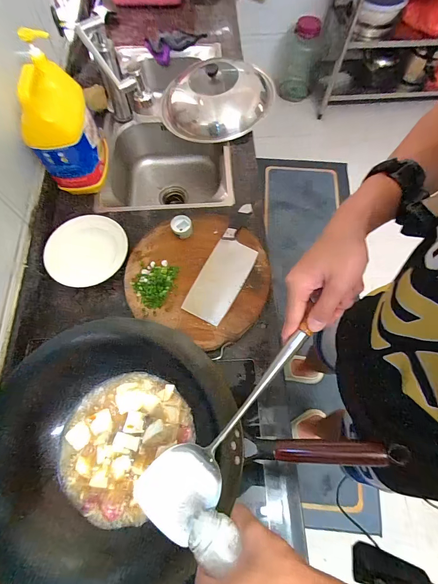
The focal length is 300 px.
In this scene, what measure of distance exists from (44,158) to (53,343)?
46.2 centimetres

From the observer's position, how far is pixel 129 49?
111.3cm

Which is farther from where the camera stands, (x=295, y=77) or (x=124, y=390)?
(x=295, y=77)

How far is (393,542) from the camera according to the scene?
1.11 m

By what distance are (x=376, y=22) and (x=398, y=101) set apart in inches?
24.12

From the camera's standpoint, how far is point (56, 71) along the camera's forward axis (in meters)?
0.67

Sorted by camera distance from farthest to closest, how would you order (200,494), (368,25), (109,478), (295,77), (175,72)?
(295,77)
(368,25)
(175,72)
(109,478)
(200,494)

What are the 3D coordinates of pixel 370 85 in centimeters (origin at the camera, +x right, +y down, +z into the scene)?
(108.8, -147.5, 209.9)

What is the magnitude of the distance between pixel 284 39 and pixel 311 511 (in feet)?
8.98

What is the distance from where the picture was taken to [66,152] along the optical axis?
0.71 meters

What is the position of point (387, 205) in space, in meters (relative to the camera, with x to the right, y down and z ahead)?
(0.192, -0.099, 0.335)

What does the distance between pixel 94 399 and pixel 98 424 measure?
4.5 centimetres

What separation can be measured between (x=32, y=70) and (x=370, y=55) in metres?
2.28

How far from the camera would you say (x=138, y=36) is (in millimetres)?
1198

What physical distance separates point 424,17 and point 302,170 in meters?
1.08

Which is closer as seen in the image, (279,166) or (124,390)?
(124,390)

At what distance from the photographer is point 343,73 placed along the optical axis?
6.945 ft

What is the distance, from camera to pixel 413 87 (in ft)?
6.97

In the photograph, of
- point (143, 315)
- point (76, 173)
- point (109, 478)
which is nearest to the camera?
point (109, 478)

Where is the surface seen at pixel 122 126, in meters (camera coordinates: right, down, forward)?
(-0.324, -0.556, 0.994)

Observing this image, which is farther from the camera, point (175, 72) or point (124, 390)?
point (175, 72)

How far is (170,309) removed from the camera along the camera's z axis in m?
0.68

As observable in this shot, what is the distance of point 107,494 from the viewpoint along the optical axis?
1.626ft
